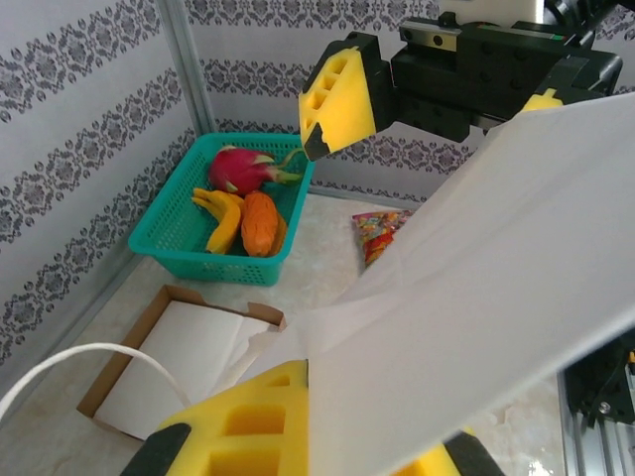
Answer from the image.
At what distance from the camera does pixel 287,249 appear (inches)?
23 in
If I'm looking through this camera, how far away is pixel 165,309 (inches)?
25 in
Estimate the distance from the camera to pixel 27,202. Report lengths in inches.
22 in
Find the distance between pixel 140,296 and the camera. Report lengths in inches.
26 in
What is the depth value of pixel 28,77 (inches)?
21 in
